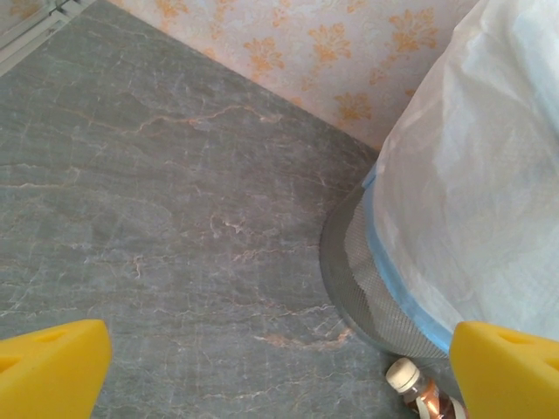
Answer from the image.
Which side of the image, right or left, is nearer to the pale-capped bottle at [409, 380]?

right

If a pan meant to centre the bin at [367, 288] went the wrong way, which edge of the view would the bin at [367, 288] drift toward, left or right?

right

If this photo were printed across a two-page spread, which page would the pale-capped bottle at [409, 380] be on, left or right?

right

